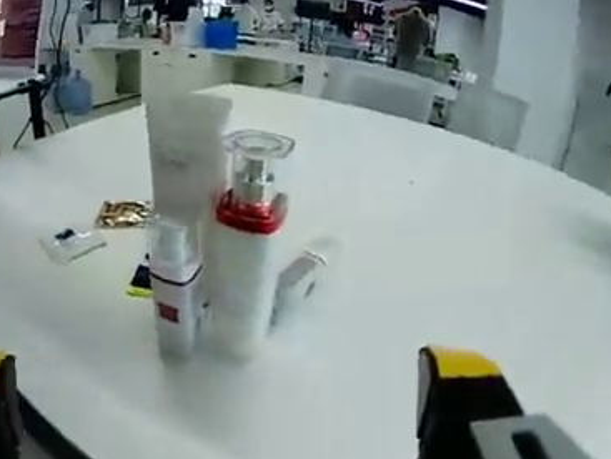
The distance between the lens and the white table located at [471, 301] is 0.36 meters.
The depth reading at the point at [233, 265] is 0.21 meters.
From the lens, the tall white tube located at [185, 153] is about 0.19 meters away.
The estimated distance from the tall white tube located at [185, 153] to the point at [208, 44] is 2.99 meters.
